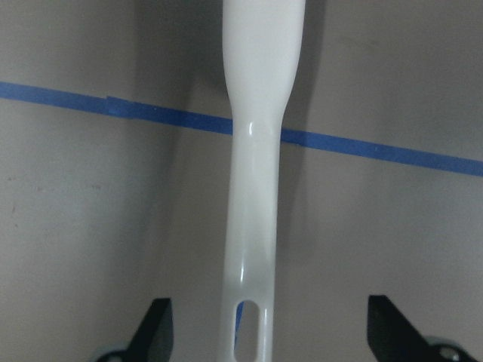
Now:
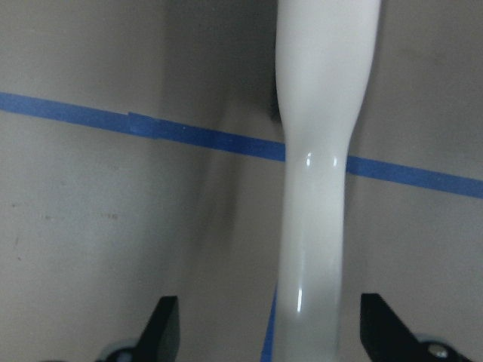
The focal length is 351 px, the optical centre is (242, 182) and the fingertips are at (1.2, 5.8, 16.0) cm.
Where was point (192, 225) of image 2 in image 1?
[164, 193]
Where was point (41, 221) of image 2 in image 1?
[34, 192]
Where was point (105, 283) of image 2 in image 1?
[92, 245]
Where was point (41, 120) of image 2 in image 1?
[31, 104]
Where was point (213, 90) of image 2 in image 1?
[179, 76]
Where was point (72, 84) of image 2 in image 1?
[57, 73]
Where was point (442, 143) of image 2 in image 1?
[378, 118]
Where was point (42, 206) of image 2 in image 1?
[35, 179]
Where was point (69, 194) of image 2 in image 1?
[57, 168]
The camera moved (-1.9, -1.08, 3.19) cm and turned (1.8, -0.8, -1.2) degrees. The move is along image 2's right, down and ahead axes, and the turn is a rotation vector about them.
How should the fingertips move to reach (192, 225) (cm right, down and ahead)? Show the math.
In image 1: (164, 193)
Lens distortion: small
Corrected for the turn = (164, 193) rotated by (-1.8, 0.8, 1.2) degrees = (169, 202)
Shift in x = 169 - 192 = -23 px
Pixels from centre = 169 - 242 = -73 px
Depth = (focal length · move right - pixels from centre · move ahead) / shift = (351 · (-1.9) - (-73) · 3.19) / (-23) = (-666.9 - (-232.87)) / (-23) = -434.03 / (-23) = 18.9 cm
Right of the camera = (x - centre x) · depth / focal length = (192 - 242) · 18.9 / 351 = -2.7 cm
Down from the camera = (y - centre y) · depth / focal length = (225 - 182) · 18.9 / 351 = 2.3 cm
Offset = (right, down, depth) - fingertips = (-2.7, 2.3, 18.9) - (1.2, 5.8, 16.0) = (-3.9, -3.5, 2.9) cm
Between the fingers? no
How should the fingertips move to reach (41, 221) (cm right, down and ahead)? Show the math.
In image 1: (34, 192)
Lens distortion: small
Corrected for the turn = (34, 192) rotated by (-1.8, 0.8, 1.2) degrees = (40, 199)
Shift in y = 199 - 221 = -22 px
Pixels from centre = 199 - 182 = 17 px
Depth = (focal length · move down - pixels from centre · move ahead) / shift = (351 · (-1.08) - 17 · 3.19) / (-22) = (-379.08 - 54.23) / (-22) = -433.31 / (-22) = 19.7 cm
Right of the camera = (x - centre x) · depth / focal length = (41 - 242) · 19.7 / 351 = -11.3 cm
Down from the camera = (y - centre y) · depth / focal length = (221 - 182) · 19.7 / 351 = 2.2 cm
Offset = (right, down, depth) - fingertips = (-11.3, 2.2, 19.7) - (1.2, 5.8, 16.0) = (-12.5, -3.6, 3.7) cm
Between the fingers? no
